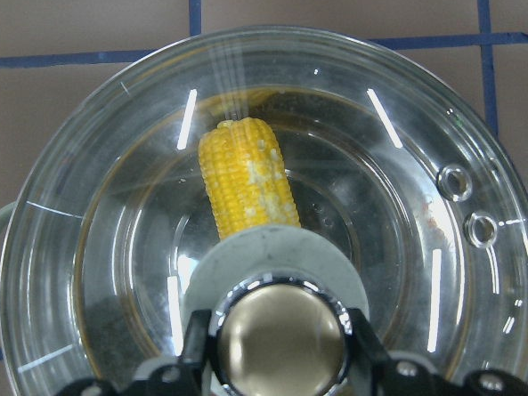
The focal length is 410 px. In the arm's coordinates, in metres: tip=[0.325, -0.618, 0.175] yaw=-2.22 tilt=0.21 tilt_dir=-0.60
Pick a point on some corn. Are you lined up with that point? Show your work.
Corn: pixel (247, 189)
Where the gripper would land: (276, 334)
Offset right in the picture ~ -0.010 m
Offset up in the picture ~ 0.064 m
Picture right, in the arm's axes = (cos(yaw), sin(yaw)) = (cos(-2.22), sin(-2.22)) = (-0.605, -0.797)
Picture up, in the arm's axes = (-sin(yaw), cos(yaw)) = (0.797, -0.605)
Move = offset right * picture right + offset up * picture up = -0.010 * (-0.605, -0.797) + 0.064 * (0.797, -0.605) = (0.057, -0.031) m
Target = tip + move = (0.325, -0.618) + (0.057, -0.031) = (0.382, -0.649) m
Length of the move = sqrt(0.057**2 + (-0.031)**2) = 0.065 m
Lined up (within 0.02 m)? 0.065 >= 0.02, so no
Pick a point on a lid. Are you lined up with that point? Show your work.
Lid: pixel (400, 177)
Where the gripper would land: (276, 334)
Offset right in the picture ~ 0.079 m
Offset up in the picture ~ 0.069 m
Picture right, in the arm's axes = (cos(yaw), sin(yaw)) = (cos(-2.22), sin(-2.22)) = (-0.605, -0.797)
Picture up, in the arm's axes = (-sin(yaw), cos(yaw)) = (0.797, -0.605)
Move = offset right * picture right + offset up * picture up = 0.079 * (-0.605, -0.797) + 0.069 * (0.797, -0.605) = (0.007, -0.105) m
Target = tip + move = (0.325, -0.618) + (0.007, -0.105) = (0.332, -0.723) m
Length of the move = sqrt(0.007**2 + (-0.105)**2) = 0.105 m
Lined up (within 0.02 m)? 0.105 >= 0.02, so no
